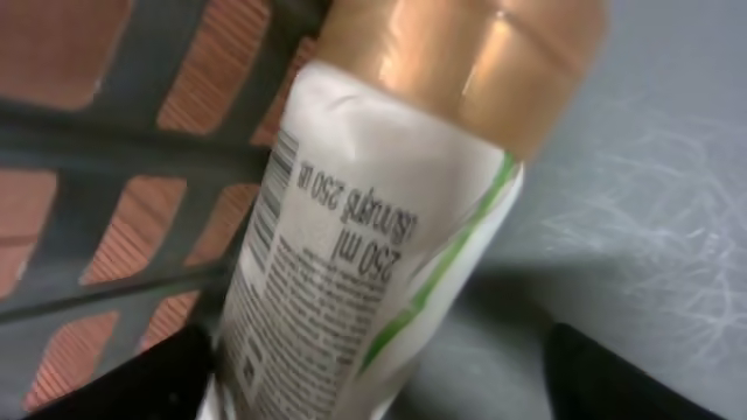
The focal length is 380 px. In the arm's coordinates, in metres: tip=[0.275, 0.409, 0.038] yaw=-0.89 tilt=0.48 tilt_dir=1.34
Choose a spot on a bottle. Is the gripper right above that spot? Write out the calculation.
Bottle: pixel (349, 244)
Where the gripper would land: (371, 345)
Gap right in the image: about 0.004 m
Gap up in the image: about 0.030 m
Image right, in the arm's axes = (cos(yaw), sin(yaw)) = (cos(-0.89), sin(-0.89)) = (0.629, -0.777)
Image up, in the arm's axes = (-sin(yaw), cos(yaw)) = (0.777, 0.629)
Move = gap right * image right + gap up * image up = 0.004 * (0.629, -0.777) + 0.030 * (0.777, 0.629) = (0.026, 0.016) m
Target = tip + move = (0.275, 0.409) + (0.026, 0.016) = (0.301, 0.425) m
Distance to move = sqrt(0.026^2 + 0.016^2) = 0.031 m
Lined up (within 0.02 m)? 0.031 >= 0.02, so no
